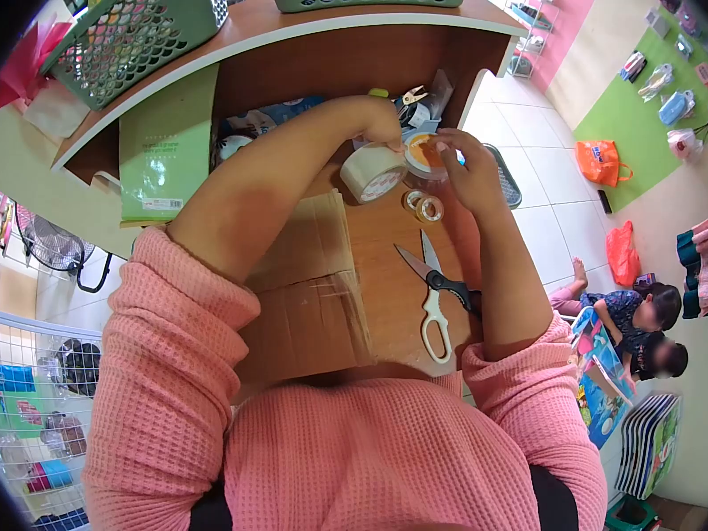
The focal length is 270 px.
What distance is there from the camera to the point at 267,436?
7.65 inches

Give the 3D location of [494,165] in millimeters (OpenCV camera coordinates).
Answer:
(184, -136, 310)

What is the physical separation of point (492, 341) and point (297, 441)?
274 millimetres

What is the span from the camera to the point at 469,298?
38.0 centimetres

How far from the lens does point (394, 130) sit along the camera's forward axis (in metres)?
0.30

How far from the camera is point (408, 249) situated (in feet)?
1.35

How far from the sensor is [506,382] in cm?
27.5

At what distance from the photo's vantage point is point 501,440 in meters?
0.19

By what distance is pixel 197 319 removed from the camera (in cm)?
15.9

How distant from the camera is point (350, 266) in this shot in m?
0.30

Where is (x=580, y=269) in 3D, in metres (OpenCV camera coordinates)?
(1.135, 0.009, 1.017)

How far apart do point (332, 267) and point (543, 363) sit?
28.3 cm

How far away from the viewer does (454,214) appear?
16.81 inches

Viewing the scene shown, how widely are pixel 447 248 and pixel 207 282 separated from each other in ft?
1.14

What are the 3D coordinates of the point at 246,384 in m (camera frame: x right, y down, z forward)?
(-0.129, 0.139, 0.281)

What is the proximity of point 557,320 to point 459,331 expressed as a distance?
0.15 meters
